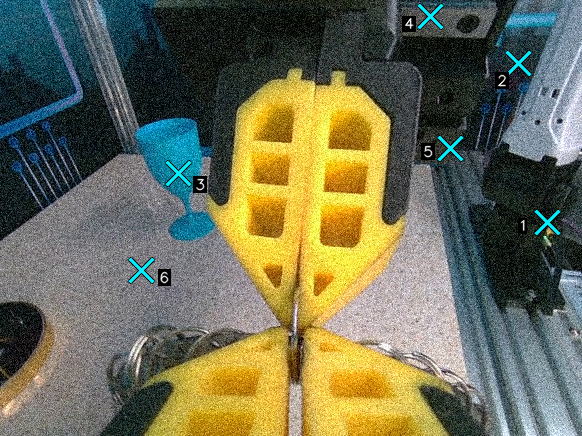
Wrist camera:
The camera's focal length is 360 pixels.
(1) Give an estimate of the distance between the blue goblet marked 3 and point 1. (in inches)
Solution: approximately 17.9 in
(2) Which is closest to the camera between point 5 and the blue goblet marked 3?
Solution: point 5
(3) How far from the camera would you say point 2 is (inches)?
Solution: approximately 24.1 in
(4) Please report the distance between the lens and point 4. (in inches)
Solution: approximately 4.1 in
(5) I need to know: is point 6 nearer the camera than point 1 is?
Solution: no
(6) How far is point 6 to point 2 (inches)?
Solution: approximately 27.9 in
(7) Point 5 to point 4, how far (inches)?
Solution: approximately 2.0 in
